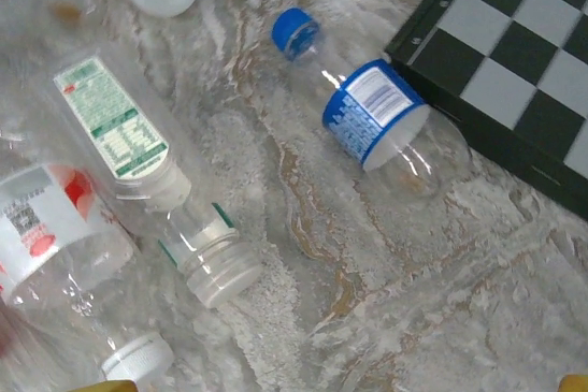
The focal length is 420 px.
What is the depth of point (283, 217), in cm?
28.2
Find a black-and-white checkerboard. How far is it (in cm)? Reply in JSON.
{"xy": [576, 64], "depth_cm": 29.1}
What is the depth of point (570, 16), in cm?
30.1
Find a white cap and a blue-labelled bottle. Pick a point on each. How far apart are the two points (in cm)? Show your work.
White cap: pixel (144, 358), depth ≈ 20.9 cm
Blue-labelled bottle: pixel (410, 148), depth ≈ 25.4 cm
Offset across the image ≈ 18.1 cm
Depth offset = 25.4 − 20.9 = 4.5 cm
Distance = √(offset across the image² + depth offset²) = √(18.1² + 4.5²) = 18.7 cm
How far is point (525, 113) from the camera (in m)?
0.276
